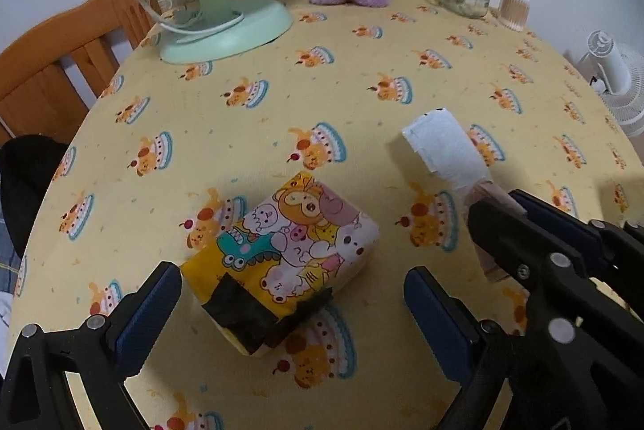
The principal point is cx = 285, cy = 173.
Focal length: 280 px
Assuming the axes x right, y down, z forward, what is the location of the colourful tissue pack in millimetres relative to the camera?
(-6, 31, 104)

